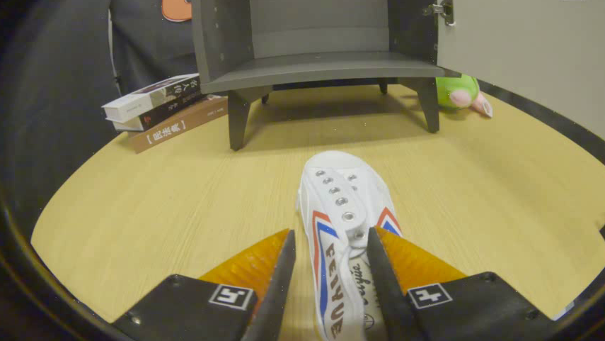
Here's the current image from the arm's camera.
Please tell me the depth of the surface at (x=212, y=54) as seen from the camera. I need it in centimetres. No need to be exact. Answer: I'd say 27 cm.
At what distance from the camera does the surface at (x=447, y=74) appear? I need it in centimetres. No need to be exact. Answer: Somewhere near 25 cm.
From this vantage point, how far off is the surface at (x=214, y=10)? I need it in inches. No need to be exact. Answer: 10 in, roughly.
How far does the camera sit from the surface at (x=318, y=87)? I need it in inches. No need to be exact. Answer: About 26 in from the camera.
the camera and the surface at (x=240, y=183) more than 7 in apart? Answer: yes
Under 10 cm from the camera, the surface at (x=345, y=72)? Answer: no
